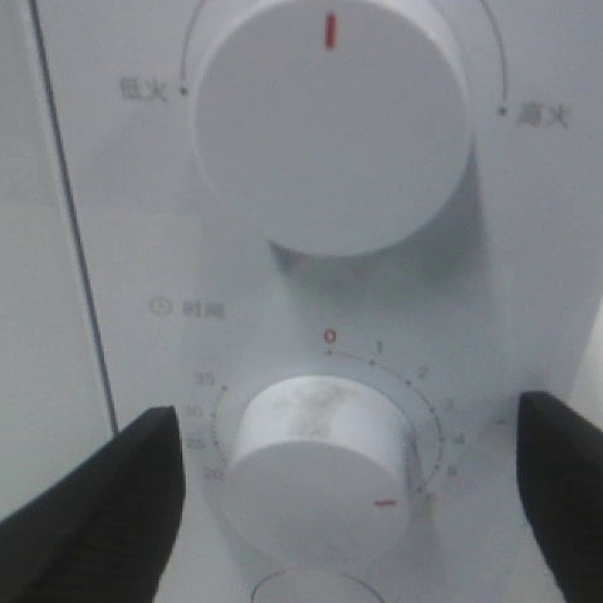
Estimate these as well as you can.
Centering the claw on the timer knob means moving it 0.2 inches to the left and 0.0 inches down.
